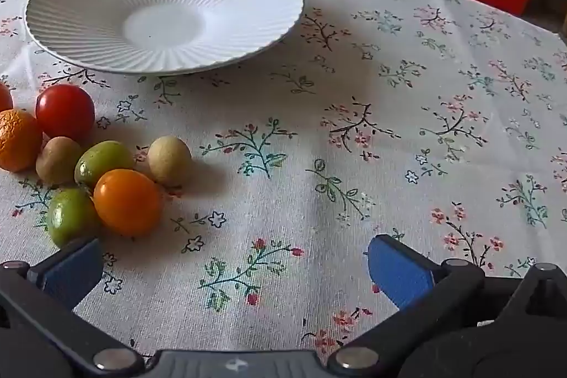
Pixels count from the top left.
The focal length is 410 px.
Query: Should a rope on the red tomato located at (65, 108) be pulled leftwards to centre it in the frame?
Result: no
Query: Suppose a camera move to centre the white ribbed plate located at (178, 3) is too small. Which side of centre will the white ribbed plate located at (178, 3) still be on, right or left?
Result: left
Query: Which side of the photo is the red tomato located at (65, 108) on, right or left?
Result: left
